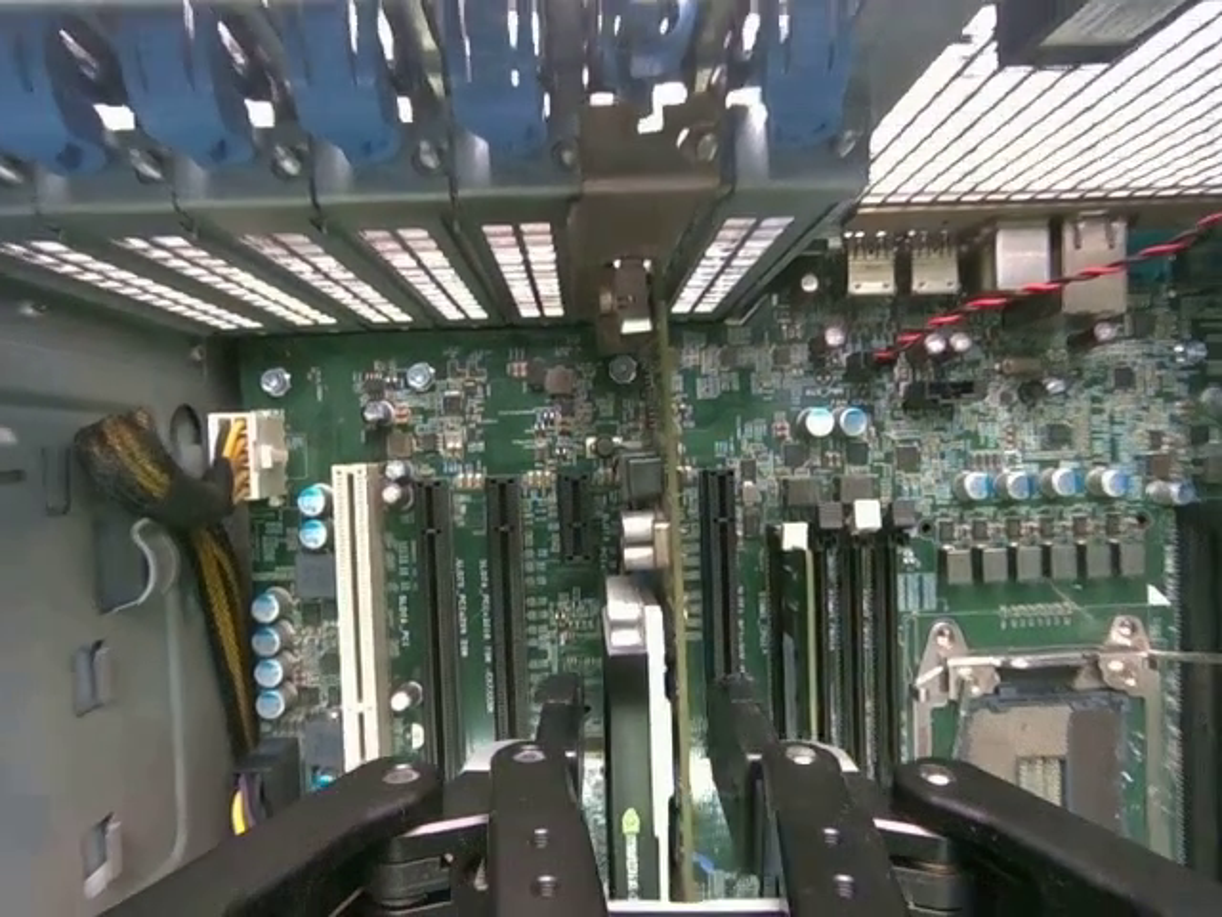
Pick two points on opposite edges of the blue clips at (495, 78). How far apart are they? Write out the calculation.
Physical size ≈ 1.2 cm
Edges: (450, 82), (540, 75)
Apparent size = √((540 - 450)² + (82 - 75)²) = 90 px
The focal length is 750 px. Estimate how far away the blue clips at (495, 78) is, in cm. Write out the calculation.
Depth = focal length · physical size / apparent size = 750 · 1.2 / 90 = 10.0 cm
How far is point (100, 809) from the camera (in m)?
0.161
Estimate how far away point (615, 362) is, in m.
0.218
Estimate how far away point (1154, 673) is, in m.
0.224
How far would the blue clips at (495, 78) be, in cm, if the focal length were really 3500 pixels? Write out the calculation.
Depth = focal length · physical size / apparent size = 3500 · 1.2 / 90 = 46.7 cm
